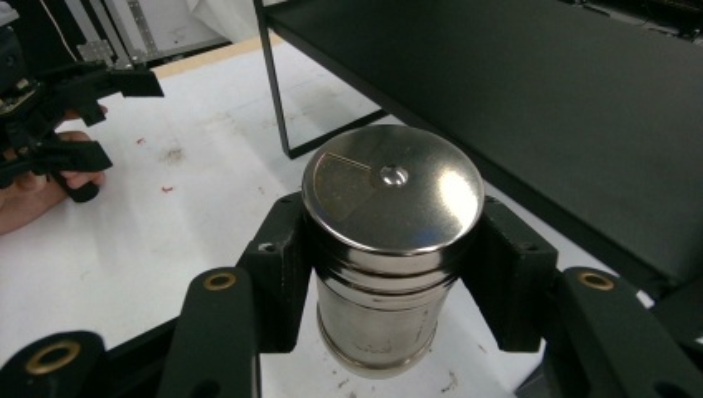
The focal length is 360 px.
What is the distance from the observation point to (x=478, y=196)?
7.3 cm

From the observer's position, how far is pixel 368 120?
0.434 meters

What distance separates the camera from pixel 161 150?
40.3 centimetres

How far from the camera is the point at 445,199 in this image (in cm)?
7.1

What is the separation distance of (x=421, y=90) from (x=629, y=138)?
105 millimetres

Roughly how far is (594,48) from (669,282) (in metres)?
0.180

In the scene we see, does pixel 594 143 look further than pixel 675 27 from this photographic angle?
No

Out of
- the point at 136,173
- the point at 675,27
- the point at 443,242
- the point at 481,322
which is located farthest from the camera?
the point at 675,27

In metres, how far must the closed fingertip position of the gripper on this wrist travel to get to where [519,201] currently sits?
0.080

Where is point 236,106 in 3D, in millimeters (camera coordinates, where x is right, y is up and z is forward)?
(-146, 116, 458)

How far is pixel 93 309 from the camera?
27.5 centimetres

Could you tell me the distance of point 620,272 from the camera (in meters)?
0.133

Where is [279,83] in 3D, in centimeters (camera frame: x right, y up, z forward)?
(-9.9, 15.7, 49.5)

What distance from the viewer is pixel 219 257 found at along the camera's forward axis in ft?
0.999

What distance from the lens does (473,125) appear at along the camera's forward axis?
182mm

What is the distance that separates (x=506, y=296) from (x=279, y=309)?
46 mm

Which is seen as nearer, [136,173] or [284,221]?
[284,221]

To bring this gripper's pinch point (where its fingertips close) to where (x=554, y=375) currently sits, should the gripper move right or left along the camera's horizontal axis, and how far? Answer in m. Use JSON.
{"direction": "right", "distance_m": 0.028}

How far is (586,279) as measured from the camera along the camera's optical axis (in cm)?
6.7

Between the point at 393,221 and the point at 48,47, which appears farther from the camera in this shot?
the point at 48,47

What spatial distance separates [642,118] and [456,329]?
0.172 meters

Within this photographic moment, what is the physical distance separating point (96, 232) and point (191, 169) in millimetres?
103

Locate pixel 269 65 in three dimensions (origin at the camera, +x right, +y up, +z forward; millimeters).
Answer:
(-71, 116, 314)

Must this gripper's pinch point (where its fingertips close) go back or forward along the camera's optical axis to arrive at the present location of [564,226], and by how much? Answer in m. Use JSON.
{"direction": "forward", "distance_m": 0.033}

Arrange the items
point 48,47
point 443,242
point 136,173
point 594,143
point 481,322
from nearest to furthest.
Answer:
point 443,242
point 594,143
point 481,322
point 136,173
point 48,47

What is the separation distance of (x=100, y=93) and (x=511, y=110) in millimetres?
335

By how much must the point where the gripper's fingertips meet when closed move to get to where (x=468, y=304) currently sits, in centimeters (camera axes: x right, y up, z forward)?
(8.0, -7.4, 16.1)
